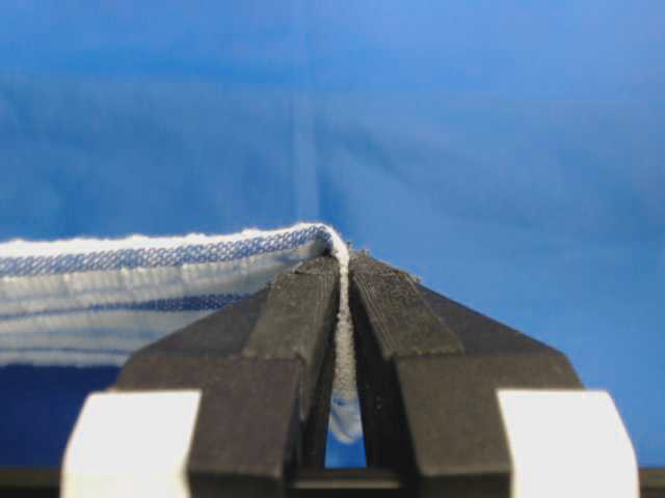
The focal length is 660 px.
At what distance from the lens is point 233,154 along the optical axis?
311 millimetres

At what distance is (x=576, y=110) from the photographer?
0.345 m

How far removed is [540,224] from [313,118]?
0.395ft

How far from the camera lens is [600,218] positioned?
31.7 centimetres

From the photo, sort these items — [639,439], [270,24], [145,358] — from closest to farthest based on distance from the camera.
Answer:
[145,358] → [639,439] → [270,24]

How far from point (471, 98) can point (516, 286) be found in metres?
0.106

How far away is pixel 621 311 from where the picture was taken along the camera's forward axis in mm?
296

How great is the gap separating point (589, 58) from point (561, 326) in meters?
0.162

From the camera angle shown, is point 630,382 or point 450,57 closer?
point 630,382

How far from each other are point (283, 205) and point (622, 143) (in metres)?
0.180

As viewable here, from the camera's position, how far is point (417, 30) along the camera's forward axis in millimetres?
357

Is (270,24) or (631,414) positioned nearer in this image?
(631,414)

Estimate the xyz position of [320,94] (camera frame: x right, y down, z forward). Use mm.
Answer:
(0, -75, 332)

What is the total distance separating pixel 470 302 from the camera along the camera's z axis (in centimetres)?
28.9

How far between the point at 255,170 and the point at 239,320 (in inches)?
8.49

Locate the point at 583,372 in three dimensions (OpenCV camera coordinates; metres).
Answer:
(0.112, 0.055, 0.281)

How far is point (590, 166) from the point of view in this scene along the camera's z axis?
1.083 ft

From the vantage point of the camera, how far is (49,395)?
247 mm

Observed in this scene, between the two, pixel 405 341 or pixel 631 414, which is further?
pixel 631 414

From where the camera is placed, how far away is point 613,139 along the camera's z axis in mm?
339

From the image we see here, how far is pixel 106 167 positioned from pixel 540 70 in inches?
9.06

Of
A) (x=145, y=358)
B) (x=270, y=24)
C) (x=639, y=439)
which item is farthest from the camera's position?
(x=270, y=24)

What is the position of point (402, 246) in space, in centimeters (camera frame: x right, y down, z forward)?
(3.7, 0.1, 29.8)
